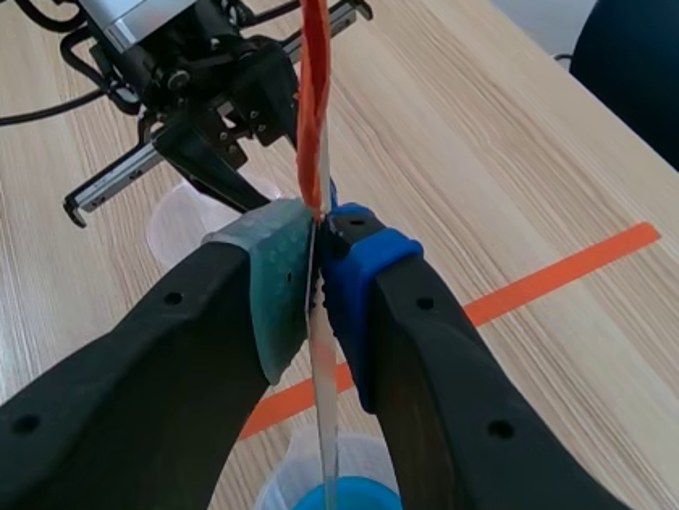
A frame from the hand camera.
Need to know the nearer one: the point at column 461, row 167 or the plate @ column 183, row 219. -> the plate @ column 183, row 219
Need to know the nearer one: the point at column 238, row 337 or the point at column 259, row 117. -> the point at column 238, row 337
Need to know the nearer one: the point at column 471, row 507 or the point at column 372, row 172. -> the point at column 471, row 507
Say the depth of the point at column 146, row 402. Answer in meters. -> 0.077 metres
